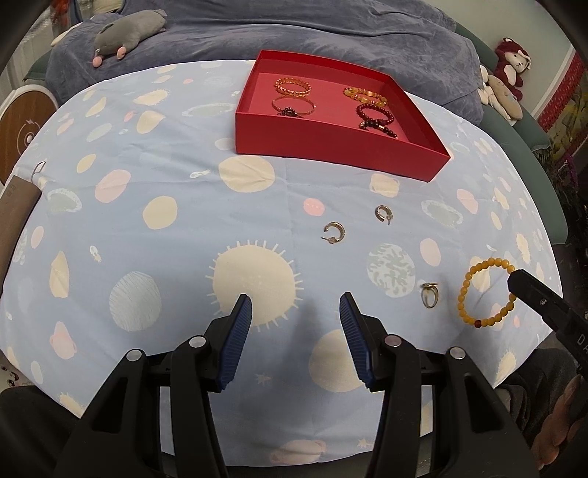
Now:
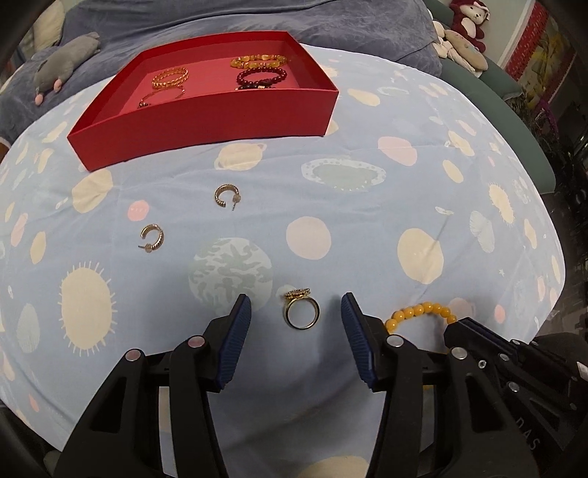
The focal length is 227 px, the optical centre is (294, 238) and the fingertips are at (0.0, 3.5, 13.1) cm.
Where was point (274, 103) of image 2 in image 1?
[405, 152]
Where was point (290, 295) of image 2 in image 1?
[426, 286]
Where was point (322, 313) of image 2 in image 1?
[439, 299]
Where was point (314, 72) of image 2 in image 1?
[427, 131]
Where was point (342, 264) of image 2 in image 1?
[446, 272]
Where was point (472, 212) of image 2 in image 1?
[505, 252]
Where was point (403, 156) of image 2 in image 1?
[470, 205]
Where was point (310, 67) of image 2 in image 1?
[422, 124]
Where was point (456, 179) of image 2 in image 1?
[498, 226]
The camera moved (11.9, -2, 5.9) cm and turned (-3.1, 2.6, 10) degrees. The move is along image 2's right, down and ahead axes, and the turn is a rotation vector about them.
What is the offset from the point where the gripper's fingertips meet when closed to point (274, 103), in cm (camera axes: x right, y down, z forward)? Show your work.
In image 1: (405, 152)
Lens distortion: too large to triangulate
Depth by eye ~ 15.2 cm
Right of the camera ~ -1.6 cm
Down from the camera ~ -10.4 cm
From the fingertips = (right, down, depth) - fingertips = (-1.6, -10.4, 15.2) - (0.0, 3.5, 13.1) = (-1.6, -13.9, 2.1) cm
Would the fingertips close on that exact spot? no
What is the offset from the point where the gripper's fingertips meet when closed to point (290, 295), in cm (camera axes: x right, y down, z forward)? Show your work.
In image 1: (426, 286)
Lens distortion: too large to triangulate
Depth by eye ~ 12.9 cm
Right of the camera = (x - centre x) * depth / focal length = (290 - 294) * 12.9 / 227 = -0.2 cm
Down from the camera = (y - centre y) * depth / focal length = (295 - 238) * 12.9 / 227 = 3.2 cm
From the fingertips = (right, down, depth) - fingertips = (-0.2, 3.2, 12.9) - (0.0, 3.5, 13.1) = (-0.2, -0.3, -0.2) cm
Would the fingertips close on that exact spot? yes
